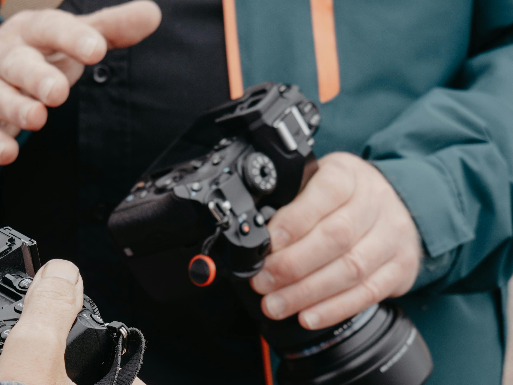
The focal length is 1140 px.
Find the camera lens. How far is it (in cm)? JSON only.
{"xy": [350, 358], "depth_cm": 66.8}
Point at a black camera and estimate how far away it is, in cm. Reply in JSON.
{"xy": [233, 244], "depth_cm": 63.5}
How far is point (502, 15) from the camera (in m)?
0.707
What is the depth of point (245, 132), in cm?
65.8
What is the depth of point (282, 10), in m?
0.694
